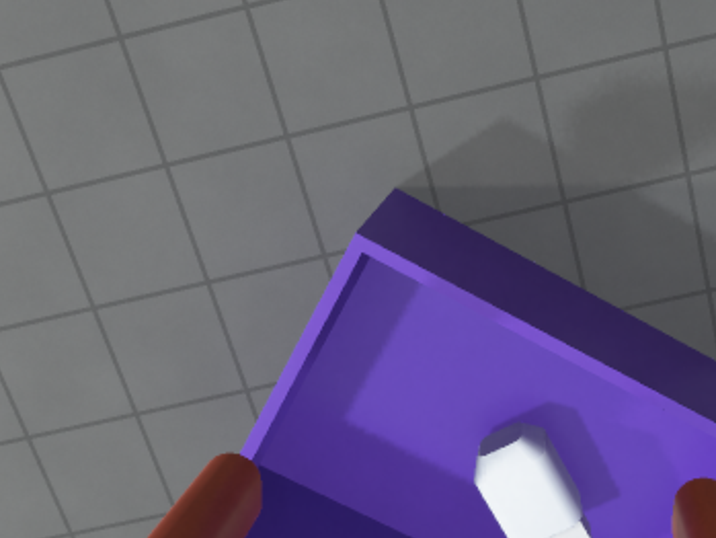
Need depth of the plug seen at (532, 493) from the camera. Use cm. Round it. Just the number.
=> 21
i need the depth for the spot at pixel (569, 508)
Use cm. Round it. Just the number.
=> 21
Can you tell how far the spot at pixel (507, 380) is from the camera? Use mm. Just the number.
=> 221
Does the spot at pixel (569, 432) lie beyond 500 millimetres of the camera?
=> no
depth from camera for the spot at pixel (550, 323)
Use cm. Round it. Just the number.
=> 17
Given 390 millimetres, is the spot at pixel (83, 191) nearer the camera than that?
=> yes
